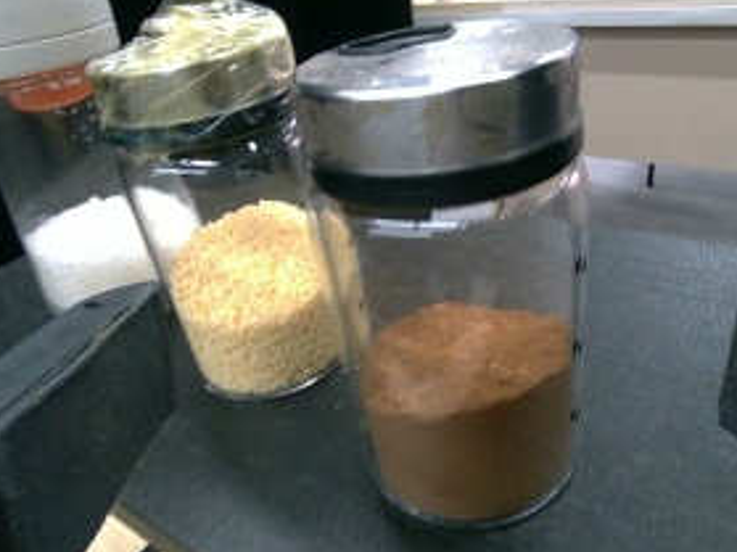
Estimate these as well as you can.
Query: How far does point (635, 25) lie from the point of view of this shot? Measure in centimetres. Just the number.
Result: 132.2
Query: Of point (666, 386) and point (585, 91), which one is farther from the camera?
Result: point (585, 91)
Query: Tell me the distance between point (635, 25) and point (38, 239). Measure in centimetres. Just the number.
Result: 146.1
Query: How far does point (51, 252) lie from the point of view of this shot? Measure in centimetres. Just the number.
Result: 21.8
Query: Work out how far point (194, 6) is from the camera's viewpoint. Measure in centimetres. Just the number.
Result: 15.2
Query: What's the distance to point (38, 239) from the camera position? Measure in centimetres. Just the number.
Result: 21.7
